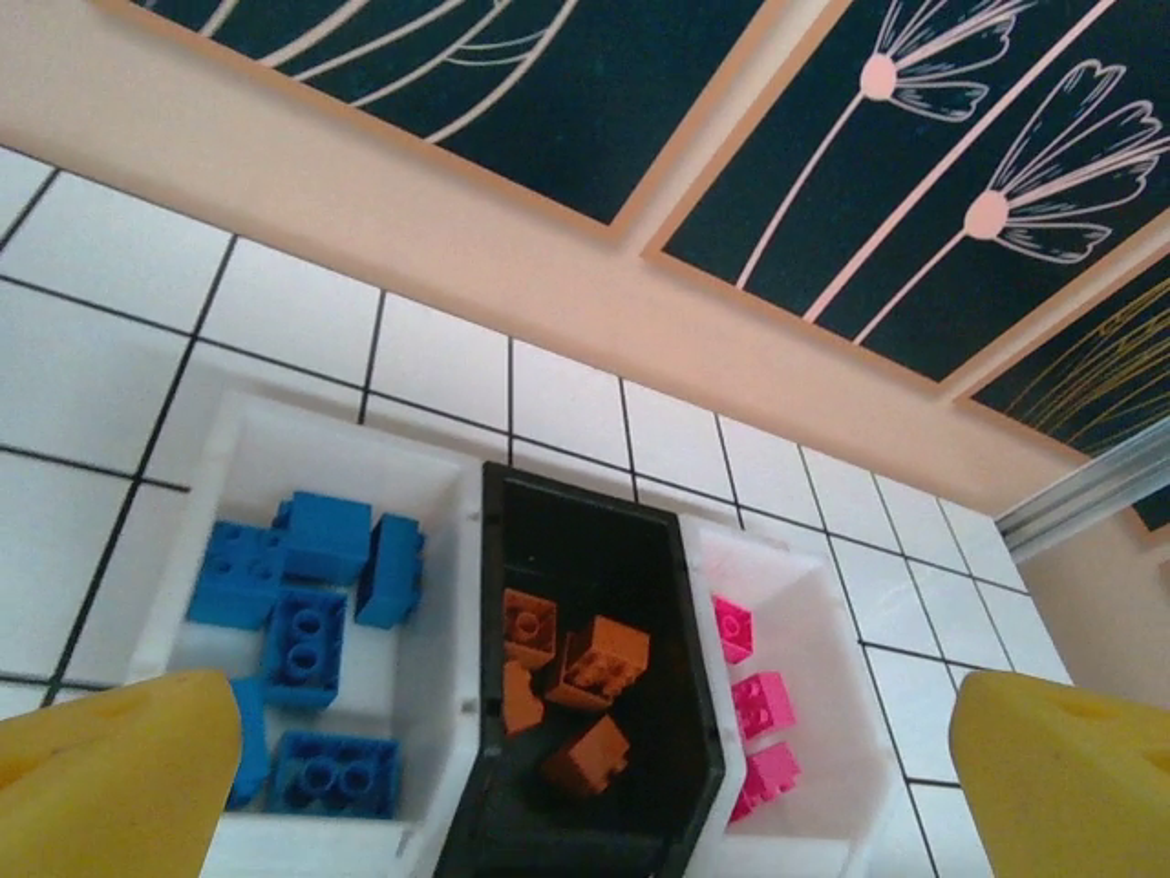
<question>To remove the blue lego at (238, 586) from the shot by discarding one half, left or right, which half goes?</question>
<answer>left</answer>
<question>If air were blown at the blue lego at (238, 586) from the outside inward toward the photo's middle, which way would the blue lego at (238, 586) be pushed, right or left?</question>
<answer>right</answer>
<question>Left or right: which direction should I push the blue brick at (306, 630) to close its gap with the photo's centre line?</question>
<answer>right</answer>
